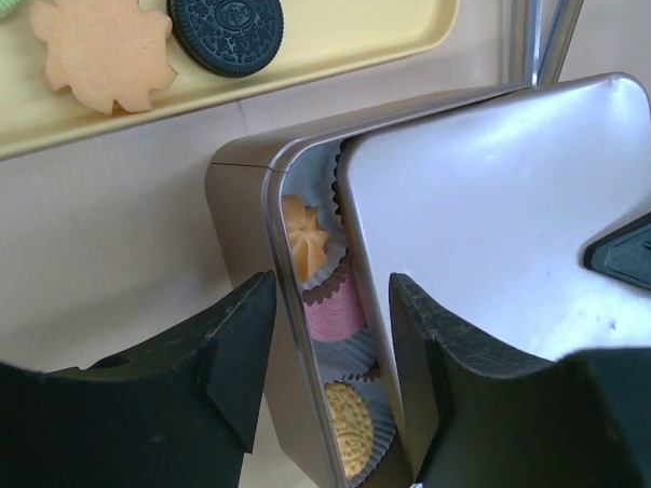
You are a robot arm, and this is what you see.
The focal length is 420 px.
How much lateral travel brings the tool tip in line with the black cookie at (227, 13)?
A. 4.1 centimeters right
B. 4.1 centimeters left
B. 4.1 centimeters left
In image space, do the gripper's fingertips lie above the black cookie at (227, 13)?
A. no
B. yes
A. no
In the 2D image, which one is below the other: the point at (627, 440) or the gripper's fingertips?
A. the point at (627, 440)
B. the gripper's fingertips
A. the point at (627, 440)
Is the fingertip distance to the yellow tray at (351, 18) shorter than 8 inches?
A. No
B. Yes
B. Yes
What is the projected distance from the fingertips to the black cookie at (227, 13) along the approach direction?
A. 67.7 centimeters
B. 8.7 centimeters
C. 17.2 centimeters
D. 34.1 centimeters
B. 8.7 centimeters
